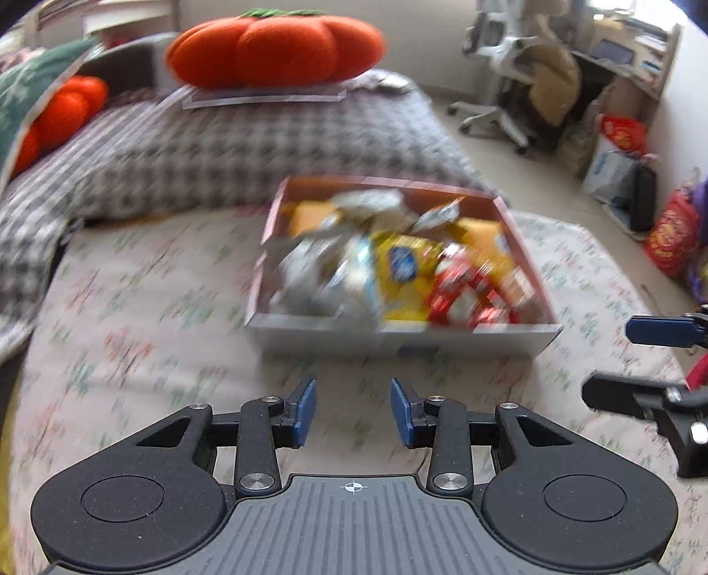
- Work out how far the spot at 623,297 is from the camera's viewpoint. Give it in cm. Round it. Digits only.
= 36
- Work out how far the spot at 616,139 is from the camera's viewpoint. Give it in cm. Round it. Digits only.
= 106
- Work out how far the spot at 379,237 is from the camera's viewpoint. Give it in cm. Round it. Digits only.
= 27
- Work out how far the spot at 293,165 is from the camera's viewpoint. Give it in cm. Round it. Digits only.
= 35
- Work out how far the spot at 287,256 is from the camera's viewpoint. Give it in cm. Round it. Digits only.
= 24
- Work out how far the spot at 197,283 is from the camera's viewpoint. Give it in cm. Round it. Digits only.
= 29
